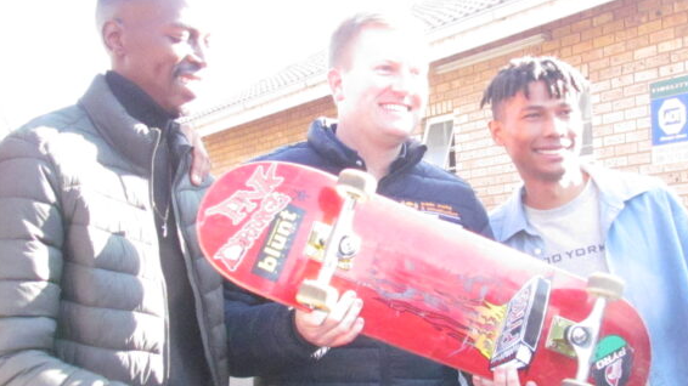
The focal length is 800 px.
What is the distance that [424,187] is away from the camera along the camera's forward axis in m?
2.26

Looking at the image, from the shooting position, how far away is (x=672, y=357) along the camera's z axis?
213 centimetres

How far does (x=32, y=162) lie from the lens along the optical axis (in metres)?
1.61

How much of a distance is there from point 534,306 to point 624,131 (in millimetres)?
4750

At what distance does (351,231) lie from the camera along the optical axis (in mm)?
2080

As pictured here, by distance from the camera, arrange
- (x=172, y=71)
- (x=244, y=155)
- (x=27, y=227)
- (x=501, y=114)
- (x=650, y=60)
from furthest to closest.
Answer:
(x=244, y=155)
(x=650, y=60)
(x=501, y=114)
(x=172, y=71)
(x=27, y=227)

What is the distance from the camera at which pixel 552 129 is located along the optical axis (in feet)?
7.44

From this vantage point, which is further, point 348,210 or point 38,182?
point 348,210

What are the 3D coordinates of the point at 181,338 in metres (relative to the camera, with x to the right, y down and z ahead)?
(-0.37, 0.33, 1.83)

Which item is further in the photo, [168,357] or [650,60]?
[650,60]

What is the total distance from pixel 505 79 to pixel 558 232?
19.0 inches

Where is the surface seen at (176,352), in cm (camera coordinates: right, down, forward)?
(-38, 36, 181)

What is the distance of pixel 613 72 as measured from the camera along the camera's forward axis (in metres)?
6.59

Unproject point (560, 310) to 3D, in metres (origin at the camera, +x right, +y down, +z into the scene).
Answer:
(0.59, 0.32, 2.16)

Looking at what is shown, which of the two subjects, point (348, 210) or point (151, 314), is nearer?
point (151, 314)

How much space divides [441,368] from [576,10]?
5.08 meters

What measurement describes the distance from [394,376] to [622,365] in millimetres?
608

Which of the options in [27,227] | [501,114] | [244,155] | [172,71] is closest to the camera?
[27,227]

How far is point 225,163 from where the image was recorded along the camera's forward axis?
1350 centimetres

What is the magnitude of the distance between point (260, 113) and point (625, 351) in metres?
9.51

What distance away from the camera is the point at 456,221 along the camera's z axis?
7.43ft

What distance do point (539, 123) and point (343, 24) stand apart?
2.03 feet

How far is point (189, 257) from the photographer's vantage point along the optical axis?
1.85m
